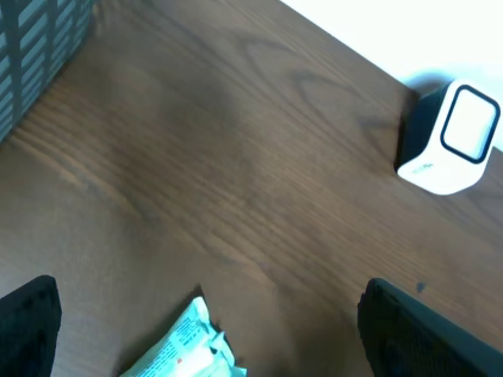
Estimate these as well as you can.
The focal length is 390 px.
[INFO] sideways offset of the teal packet from fingertips: left 0.010 meters
[INFO] gripper approach offset of the teal packet: 0.155 meters
